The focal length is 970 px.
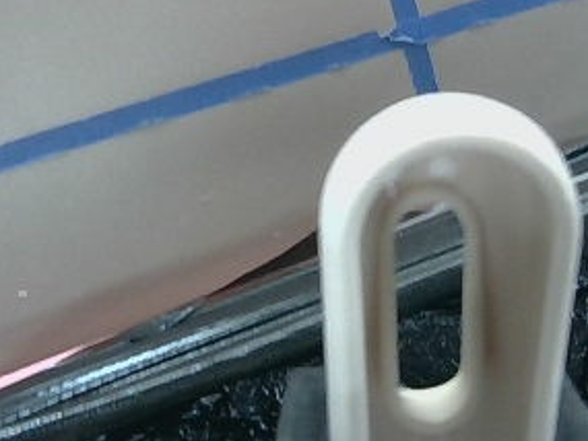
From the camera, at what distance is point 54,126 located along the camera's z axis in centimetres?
36.3

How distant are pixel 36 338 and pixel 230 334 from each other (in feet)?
0.373

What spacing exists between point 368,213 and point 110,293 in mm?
267

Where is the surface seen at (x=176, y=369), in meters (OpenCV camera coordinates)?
(-0.034, 0.043, 0.285)

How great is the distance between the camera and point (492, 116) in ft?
0.385

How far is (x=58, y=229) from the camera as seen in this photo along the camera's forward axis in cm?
36.9

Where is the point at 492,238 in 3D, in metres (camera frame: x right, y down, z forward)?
(0.027, 0.002, 0.129)

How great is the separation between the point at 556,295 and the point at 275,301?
19.2 cm

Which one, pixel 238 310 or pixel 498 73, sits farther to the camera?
pixel 498 73

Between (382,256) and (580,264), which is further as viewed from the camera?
(580,264)

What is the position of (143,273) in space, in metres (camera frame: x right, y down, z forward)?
(-0.057, 0.020, 0.376)

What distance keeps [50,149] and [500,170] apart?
27.1cm

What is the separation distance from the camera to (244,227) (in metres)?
0.377

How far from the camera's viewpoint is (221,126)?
36.9cm

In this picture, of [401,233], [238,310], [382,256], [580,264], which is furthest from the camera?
[580,264]

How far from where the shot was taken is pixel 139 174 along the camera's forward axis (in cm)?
36.9

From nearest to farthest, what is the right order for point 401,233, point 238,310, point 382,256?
1. point 382,256
2. point 238,310
3. point 401,233

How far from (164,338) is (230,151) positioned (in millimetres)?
88

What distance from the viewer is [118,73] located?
1.187ft

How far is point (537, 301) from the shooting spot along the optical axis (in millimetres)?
126

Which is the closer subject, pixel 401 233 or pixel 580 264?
pixel 401 233

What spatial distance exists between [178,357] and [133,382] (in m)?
0.015

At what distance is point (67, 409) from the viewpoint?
284mm
